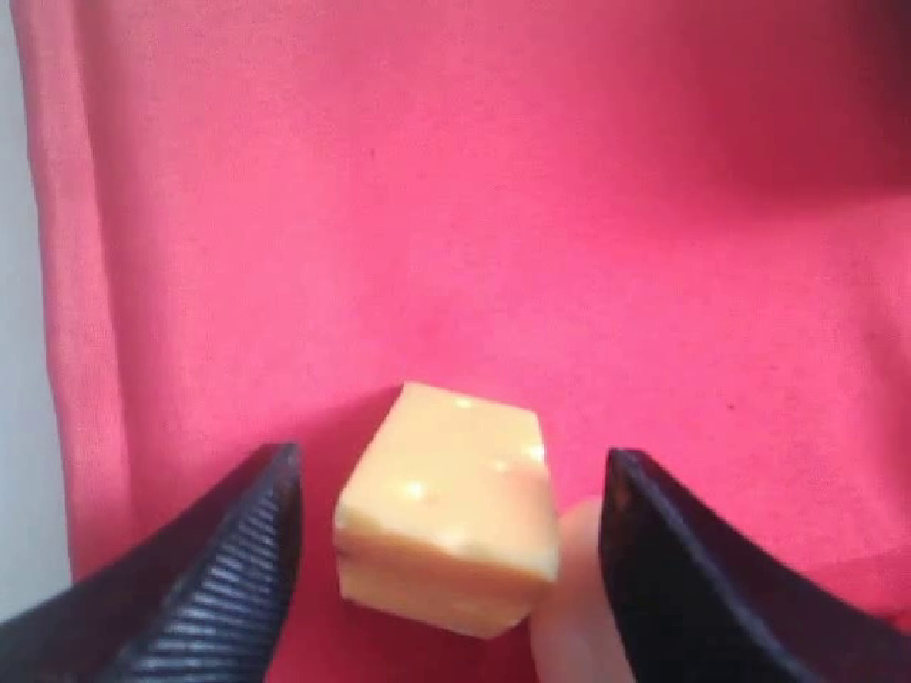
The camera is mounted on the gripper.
> What lateral offset do the fingertips have to make up to be aligned with the cheese at (449, 528)? Use cm.
0.2 left
